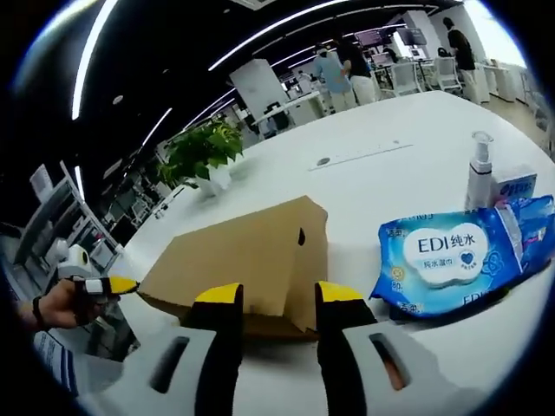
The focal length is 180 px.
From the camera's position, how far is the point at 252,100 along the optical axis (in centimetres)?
498.2

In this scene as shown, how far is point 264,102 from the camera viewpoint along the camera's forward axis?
196.28 inches

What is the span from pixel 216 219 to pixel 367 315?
52.8 centimetres

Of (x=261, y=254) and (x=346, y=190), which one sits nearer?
(x=261, y=254)

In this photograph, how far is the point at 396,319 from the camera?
12.8cm

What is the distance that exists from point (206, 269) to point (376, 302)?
0.191 meters

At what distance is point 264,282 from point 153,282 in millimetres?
193

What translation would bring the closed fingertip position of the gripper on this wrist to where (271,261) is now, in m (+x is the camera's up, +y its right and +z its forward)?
(0.008, -0.017, 0.020)

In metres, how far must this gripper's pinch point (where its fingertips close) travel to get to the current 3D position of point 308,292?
0.024

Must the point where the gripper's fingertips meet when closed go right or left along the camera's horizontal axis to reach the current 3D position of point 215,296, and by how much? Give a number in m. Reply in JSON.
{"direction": "left", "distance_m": 0.046}

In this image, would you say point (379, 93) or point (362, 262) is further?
point (379, 93)

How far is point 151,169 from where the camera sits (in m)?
5.010

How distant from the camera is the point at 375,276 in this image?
185 millimetres

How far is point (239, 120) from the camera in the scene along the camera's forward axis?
5483 millimetres

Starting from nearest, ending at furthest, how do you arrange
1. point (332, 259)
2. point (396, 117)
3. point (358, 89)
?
point (332, 259)
point (396, 117)
point (358, 89)

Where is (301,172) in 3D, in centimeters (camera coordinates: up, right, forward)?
(9.3, 6.4, 50.4)

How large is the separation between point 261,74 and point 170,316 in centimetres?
593.3

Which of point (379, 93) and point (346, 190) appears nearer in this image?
point (346, 190)

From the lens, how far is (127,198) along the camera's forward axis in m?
4.277

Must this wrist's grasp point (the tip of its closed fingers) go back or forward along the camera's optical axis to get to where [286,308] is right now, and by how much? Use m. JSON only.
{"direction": "back", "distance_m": 0.020}

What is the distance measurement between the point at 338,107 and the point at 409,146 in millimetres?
2460

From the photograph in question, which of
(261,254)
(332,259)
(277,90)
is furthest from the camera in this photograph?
(277,90)

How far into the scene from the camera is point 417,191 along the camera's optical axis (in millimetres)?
239

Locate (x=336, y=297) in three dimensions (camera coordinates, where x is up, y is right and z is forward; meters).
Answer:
(-0.050, 0.031, 0.086)

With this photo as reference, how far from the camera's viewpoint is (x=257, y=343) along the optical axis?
7.21 inches

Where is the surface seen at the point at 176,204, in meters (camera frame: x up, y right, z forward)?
(0.000, -0.661, 1.053)

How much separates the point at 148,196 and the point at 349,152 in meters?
5.786
